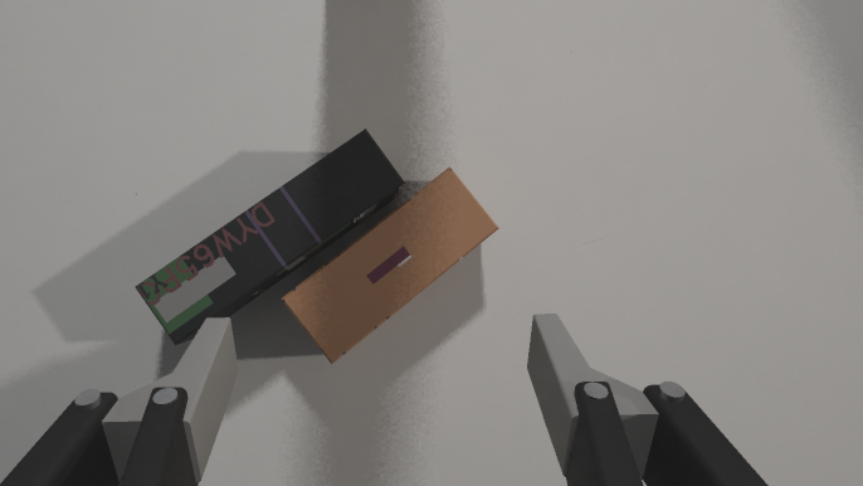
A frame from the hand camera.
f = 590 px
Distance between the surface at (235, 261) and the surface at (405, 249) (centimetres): 5.6 cm
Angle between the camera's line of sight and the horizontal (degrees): 81°
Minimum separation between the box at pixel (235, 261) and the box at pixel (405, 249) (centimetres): 0.5 cm
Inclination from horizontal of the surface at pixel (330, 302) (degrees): 0°
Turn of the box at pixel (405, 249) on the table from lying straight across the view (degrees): 39°
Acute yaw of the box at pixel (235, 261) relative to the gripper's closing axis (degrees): 35°
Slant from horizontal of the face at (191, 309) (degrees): 0°
